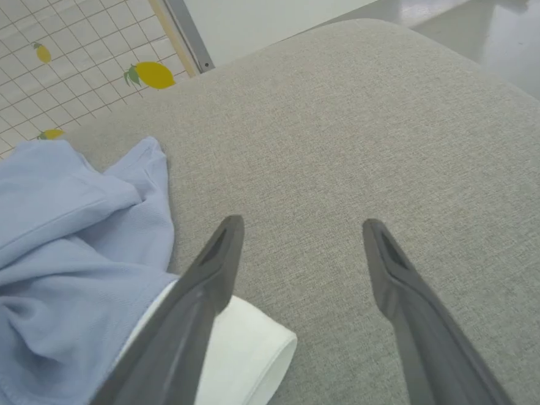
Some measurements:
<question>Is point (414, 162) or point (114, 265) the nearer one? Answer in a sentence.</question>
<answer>When point (414, 162) and point (114, 265) are compared by distance to the camera, the closer is point (114, 265).</answer>
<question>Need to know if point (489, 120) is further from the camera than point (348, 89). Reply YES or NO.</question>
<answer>NO</answer>
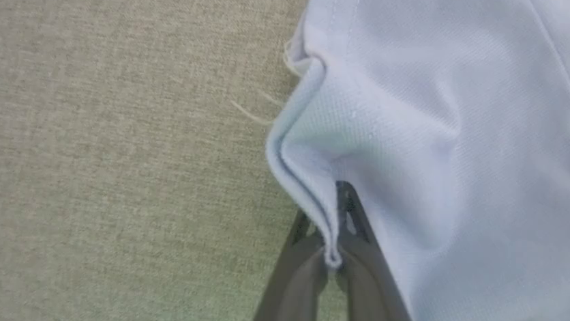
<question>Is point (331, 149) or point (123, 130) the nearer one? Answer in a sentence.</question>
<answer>When point (331, 149) and point (123, 130) are compared by distance to the camera, the closer is point (331, 149).</answer>
